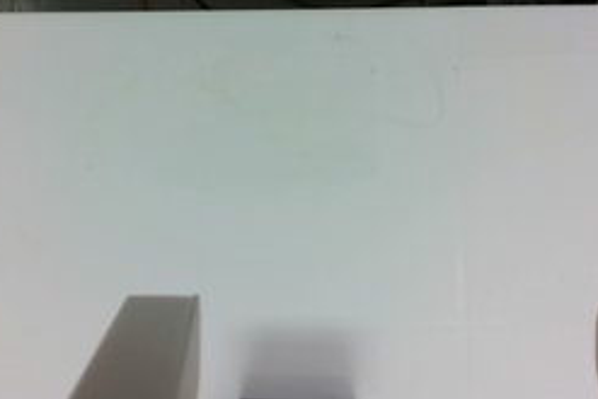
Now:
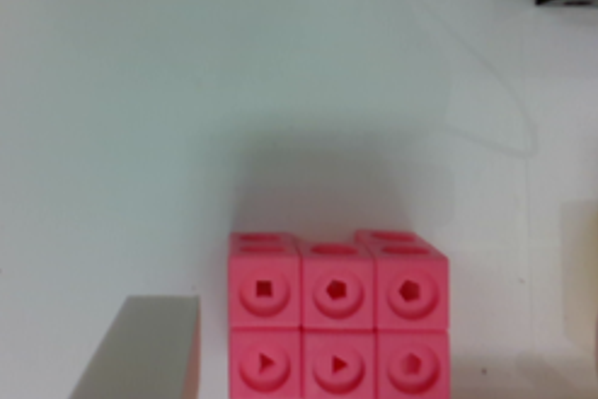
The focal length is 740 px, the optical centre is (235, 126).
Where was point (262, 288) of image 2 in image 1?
out of view
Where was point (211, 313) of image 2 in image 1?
out of view
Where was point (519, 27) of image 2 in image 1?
out of view
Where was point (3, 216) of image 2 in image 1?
out of view
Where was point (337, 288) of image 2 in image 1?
out of view
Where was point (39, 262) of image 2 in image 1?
out of view
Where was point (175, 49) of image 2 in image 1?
out of view
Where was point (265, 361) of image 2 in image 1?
out of view
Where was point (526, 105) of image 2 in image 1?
out of view
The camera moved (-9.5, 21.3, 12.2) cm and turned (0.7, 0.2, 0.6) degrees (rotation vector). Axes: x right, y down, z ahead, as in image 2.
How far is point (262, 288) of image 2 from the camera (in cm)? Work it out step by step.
Same point in image 1: out of view, so can't triangulate
Depth: about 20.1 cm
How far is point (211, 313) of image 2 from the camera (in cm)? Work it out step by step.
Same point in image 1: out of view, so can't triangulate
Depth: about 23.7 cm
